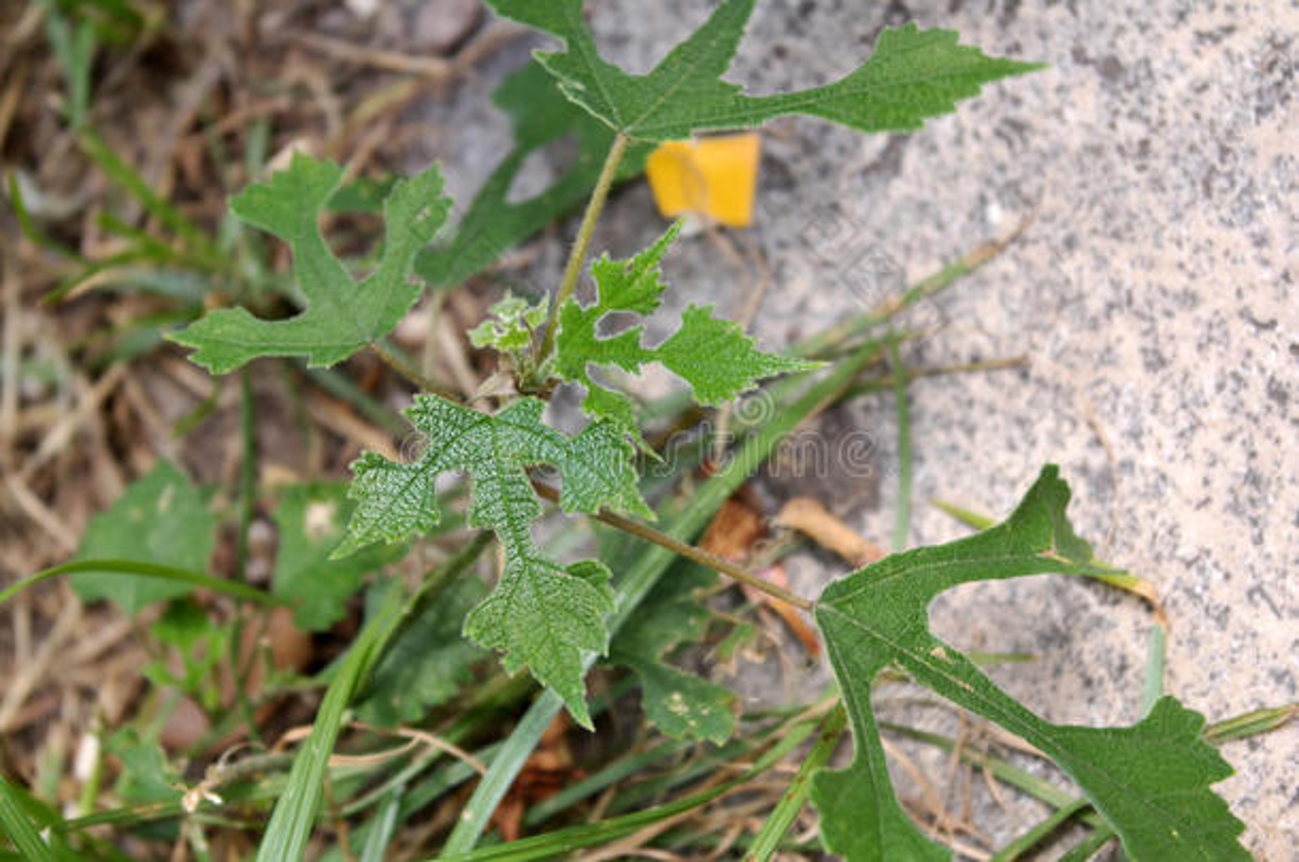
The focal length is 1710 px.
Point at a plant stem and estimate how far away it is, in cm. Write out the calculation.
Pixel: (686, 552)
Edges: (533, 484), (812, 605)
Size in pixels = sqrt((812 - 533)^2 + (605 - 484)^2) = 304 px
True size ≈ 5.6 cm
Depth = focal length * true size / size in pixels = 1710 * 5.6 / 304 = 31.5 cm
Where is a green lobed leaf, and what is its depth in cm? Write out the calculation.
Pixel: (510, 507)
Edges: (420, 396), (603, 652)
Size in pixels = sqrt((603 - 420)^2 + (652 - 396)^2) = 315 px
True size ≈ 5.4 cm
Depth = focal length * true size / size in pixels = 1710 * 5.4 / 315 = 29.3 cm
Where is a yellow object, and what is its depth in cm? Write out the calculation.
Pixel: (708, 177)
Edges: (650, 179), (757, 177)
Size in pixels = sqrt((757 - 650)^2 + (179 - 177)^2) = 107 px
True size ≈ 2.5 cm
Depth = focal length * true size / size in pixels = 1710 * 2.5 / 107 = 40.0 cm
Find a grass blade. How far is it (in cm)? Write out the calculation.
Pixel: (644, 582)
Edges: (444, 850), (865, 347)
Size in pixels = sqrt((865 - 444)^2 + (850 - 347)^2) = 656 px
True size ≈ 13.5 cm
Depth = focal length * true size / size in pixels = 1710 * 13.5 / 656 = 35.2 cm
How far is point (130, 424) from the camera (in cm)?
45.6
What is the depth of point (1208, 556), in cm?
32.9
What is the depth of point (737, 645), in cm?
36.3
